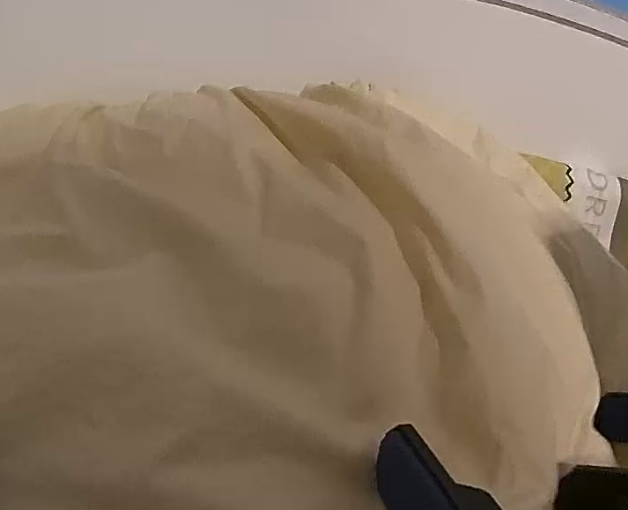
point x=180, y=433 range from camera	113 millimeters.
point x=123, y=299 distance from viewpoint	129 millimeters.
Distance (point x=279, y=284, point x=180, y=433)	45 millimeters.
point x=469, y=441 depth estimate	122 millimeters.
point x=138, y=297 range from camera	130 millimeters.
